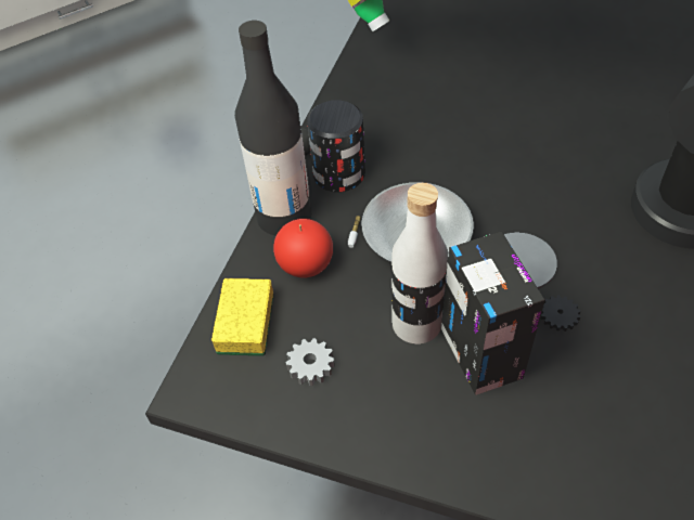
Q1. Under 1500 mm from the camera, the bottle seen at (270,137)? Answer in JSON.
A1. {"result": true}

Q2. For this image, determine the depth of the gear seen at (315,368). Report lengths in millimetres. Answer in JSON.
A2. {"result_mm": 885}

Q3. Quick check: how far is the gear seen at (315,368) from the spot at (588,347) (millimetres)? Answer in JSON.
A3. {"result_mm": 323}

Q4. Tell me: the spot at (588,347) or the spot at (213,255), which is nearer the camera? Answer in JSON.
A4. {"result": "spot at (588,347)"}

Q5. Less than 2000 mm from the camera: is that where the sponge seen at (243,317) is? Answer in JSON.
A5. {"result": true}

